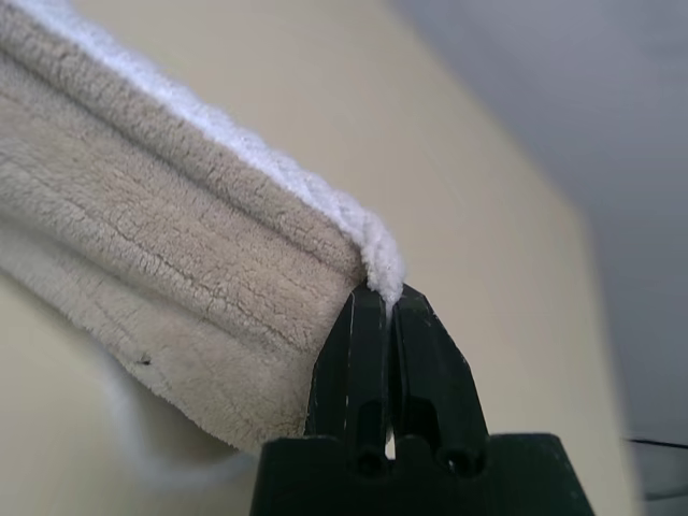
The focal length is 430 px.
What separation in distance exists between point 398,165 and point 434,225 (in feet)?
0.274

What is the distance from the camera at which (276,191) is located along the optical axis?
0.138 metres

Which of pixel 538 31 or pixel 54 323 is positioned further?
pixel 538 31

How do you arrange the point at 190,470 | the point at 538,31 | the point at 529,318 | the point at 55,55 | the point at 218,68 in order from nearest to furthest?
the point at 55,55 → the point at 190,470 → the point at 218,68 → the point at 529,318 → the point at 538,31

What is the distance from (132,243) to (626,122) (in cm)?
98.7

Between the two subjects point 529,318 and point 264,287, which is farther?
point 529,318

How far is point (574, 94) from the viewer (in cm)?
83.4

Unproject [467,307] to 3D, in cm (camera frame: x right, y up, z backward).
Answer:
(12.5, -4.9, -42.1)

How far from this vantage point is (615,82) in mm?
805

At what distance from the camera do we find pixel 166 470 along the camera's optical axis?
0.603 ft

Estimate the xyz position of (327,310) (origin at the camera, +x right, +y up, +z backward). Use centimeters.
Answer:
(-0.4, -1.7, -13.6)

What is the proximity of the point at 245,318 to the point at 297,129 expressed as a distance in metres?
0.289

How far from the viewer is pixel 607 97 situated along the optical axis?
0.823 m

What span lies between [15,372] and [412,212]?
1.195ft

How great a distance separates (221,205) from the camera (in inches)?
5.69

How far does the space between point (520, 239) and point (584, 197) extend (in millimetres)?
452

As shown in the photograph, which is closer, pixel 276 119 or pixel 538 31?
pixel 276 119

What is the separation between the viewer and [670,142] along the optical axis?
844 mm

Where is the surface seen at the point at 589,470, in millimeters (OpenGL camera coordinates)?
(245, -210, -415)

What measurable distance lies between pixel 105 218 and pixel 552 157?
968mm

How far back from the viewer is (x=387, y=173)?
0.462m

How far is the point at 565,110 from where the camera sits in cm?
85.5

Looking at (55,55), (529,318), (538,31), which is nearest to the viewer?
(55,55)
